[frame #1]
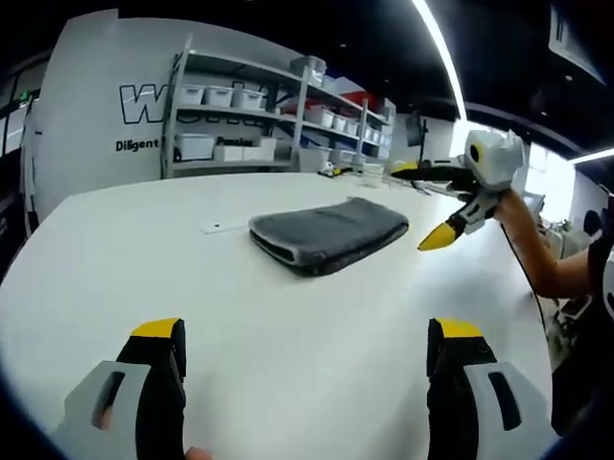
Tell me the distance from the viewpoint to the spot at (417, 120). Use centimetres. 176.0 centimeters
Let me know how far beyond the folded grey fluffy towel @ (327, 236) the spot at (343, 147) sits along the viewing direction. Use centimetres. 390.0 centimeters
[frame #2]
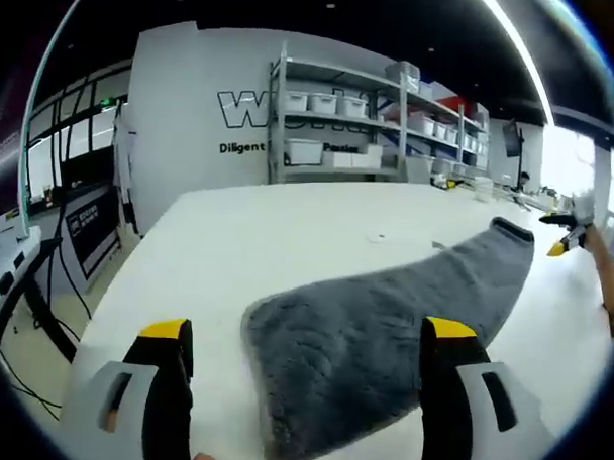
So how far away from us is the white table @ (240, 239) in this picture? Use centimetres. 38.1 centimeters
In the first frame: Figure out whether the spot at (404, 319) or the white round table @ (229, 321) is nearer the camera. the white round table @ (229, 321)
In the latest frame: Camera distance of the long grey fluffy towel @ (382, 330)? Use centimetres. 18.2 centimeters
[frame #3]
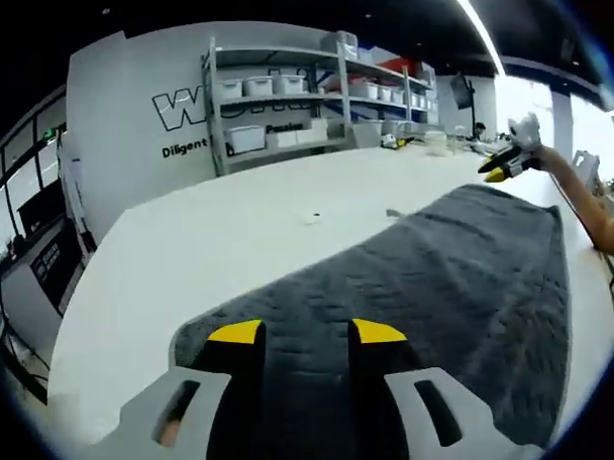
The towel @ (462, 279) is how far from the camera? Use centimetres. 17.8 centimeters
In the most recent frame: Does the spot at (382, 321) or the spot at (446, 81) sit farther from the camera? the spot at (446, 81)
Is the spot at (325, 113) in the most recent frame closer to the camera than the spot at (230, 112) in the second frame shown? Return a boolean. false
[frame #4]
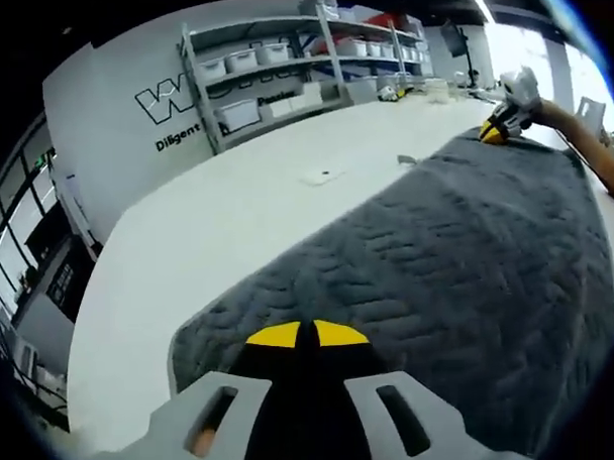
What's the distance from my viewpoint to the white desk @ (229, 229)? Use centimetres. 25.1 centimeters
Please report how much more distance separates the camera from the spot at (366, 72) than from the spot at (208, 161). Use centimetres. 223.0 centimeters
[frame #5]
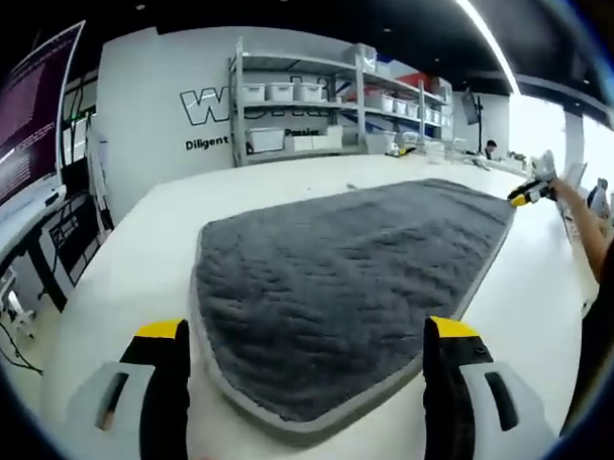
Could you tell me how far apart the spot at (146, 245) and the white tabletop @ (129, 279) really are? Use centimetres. 9.7 centimeters
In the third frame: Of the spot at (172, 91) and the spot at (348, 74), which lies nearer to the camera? the spot at (172, 91)
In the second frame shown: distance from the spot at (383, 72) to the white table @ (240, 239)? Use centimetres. 355.3 centimeters
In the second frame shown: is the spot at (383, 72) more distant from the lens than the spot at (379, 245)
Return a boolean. true
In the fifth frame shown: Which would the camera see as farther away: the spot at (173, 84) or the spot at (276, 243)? the spot at (173, 84)
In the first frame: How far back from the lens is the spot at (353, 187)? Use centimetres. 99.7 centimeters
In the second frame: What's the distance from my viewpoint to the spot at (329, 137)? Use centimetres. 263.4 centimeters
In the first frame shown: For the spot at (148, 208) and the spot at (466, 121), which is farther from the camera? the spot at (466, 121)
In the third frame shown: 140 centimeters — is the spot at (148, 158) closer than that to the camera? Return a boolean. false
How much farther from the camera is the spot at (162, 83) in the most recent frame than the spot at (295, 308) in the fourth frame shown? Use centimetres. 149.5 centimeters
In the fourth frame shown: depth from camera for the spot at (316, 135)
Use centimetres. 55.2 centimeters
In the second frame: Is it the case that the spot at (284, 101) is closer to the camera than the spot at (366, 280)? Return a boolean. false
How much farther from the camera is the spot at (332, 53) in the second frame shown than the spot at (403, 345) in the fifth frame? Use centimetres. 207.7 centimeters
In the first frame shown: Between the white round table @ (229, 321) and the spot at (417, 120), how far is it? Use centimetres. 231.6 centimeters
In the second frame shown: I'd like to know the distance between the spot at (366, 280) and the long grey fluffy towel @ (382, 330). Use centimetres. 8.6 centimeters
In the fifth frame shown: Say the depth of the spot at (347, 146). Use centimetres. 277.5 centimeters
